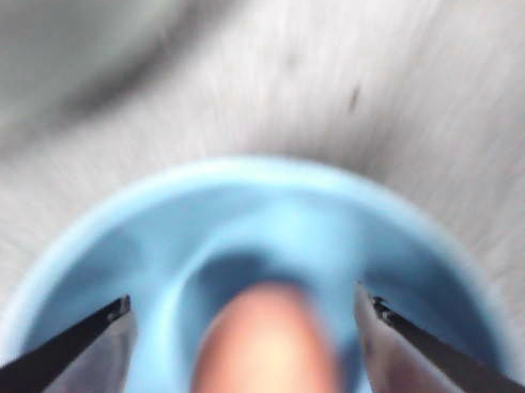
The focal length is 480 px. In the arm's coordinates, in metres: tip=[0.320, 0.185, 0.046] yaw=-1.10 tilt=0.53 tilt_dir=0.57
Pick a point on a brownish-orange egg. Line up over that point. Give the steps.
Brownish-orange egg: at (267, 367)
Where the gripper would land: (247, 308)
Offset right in the picture ≈ 0.006 m
Offset up in the picture ≈ -0.014 m
Picture right, in the arm's axes = (cos(yaw), sin(yaw)) = (cos(-1.10), sin(-1.10)) = (0.454, -0.891)
Picture up, in the arm's axes = (-sin(yaw), cos(yaw)) = (0.891, 0.454)
Move = offset right × picture right + offset up × picture up = 0.006 × (0.454, -0.891) + (-0.014) × (0.891, 0.454) = (-0.010, -0.012) m
New position = tip + move = (0.320, 0.185) + (-0.010, -0.012) = (0.310, 0.173) m
Length of the move = √((-0.010)² + (-0.012)²) = 0.016 m
Lined up before the move (within 0.02 m)? 0.016 < 0.02, so yes
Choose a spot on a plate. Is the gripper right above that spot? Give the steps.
Plate: at (111, 269)
Where the gripper would land: (247, 308)
Offset right in the picture ≈ -0.034 m
Offset up in the picture ≈ 0.010 m
Picture right, in the arm's axes = (cos(yaw), sin(yaw)) = (cos(-1.10), sin(-1.10)) = (0.454, -0.891)
Picture up, in the arm's axes = (-sin(yaw), cos(yaw)) = (0.891, 0.454)
Move = offset right × picture right + offset up × picture up = -0.034 × (0.454, -0.891) + 0.010 × (0.891, 0.454) = (-0.007, 0.035) m
New position = tip + move = (0.320, 0.185) + (-0.007, 0.035) = (0.313, 0.220) m
Length of the move = √((-0.007)² + 0.035²) = 0.036 m
Lined up (within 0.02 m)? 0.036 ≥ 0.02, so no
